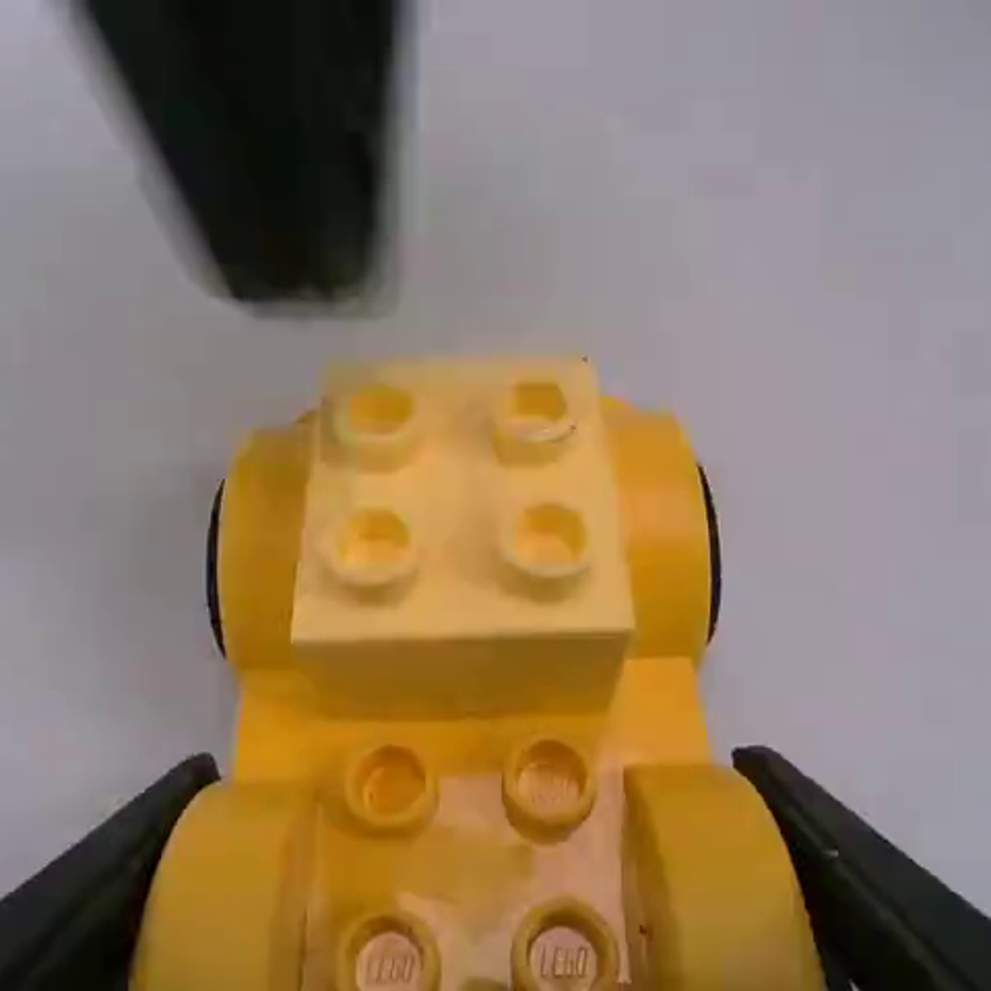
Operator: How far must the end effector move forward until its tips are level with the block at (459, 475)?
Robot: 7 millimeters
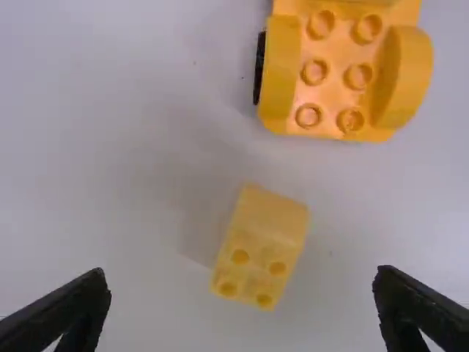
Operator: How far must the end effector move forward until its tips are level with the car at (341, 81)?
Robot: 40 millimeters
